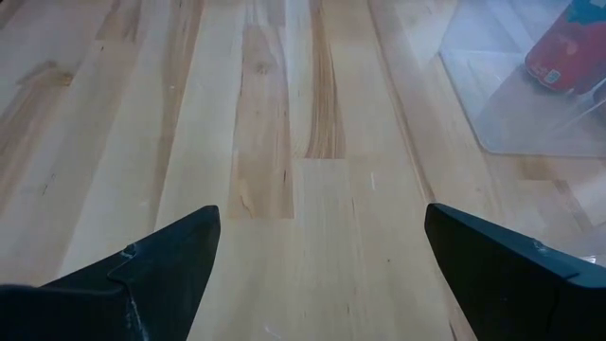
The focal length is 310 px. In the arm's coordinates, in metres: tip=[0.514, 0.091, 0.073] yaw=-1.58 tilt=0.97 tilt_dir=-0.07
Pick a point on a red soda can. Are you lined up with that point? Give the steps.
Red soda can: pixel (564, 62)
Spot straight below the gripper: (307, 285)
Offset right in the picture ≈ 0.250 m
Offset up in the picture ≈ 0.204 m
Picture right, in the arm's axes = (cos(yaw), sin(yaw)) = (cos(-1.58), sin(-1.58)) = (-0.009, -1.000)
Picture up, in the arm's axes = (-sin(yaw), cos(yaw)) = (1.000, -0.009)
Move = offset right * picture right + offset up * picture up = 0.250 * (-0.009, -1.000) + 0.204 * (1.000, -0.009) = (0.202, -0.252) m
Target = tip + move = (0.514, 0.091) + (0.202, -0.252) = (0.716, -0.161) m
Length of the move = sqrt(0.202^2 + (-0.252)^2) = 0.323 m
Lined up (within 0.02 m)? 0.323 >= 0.02, so no
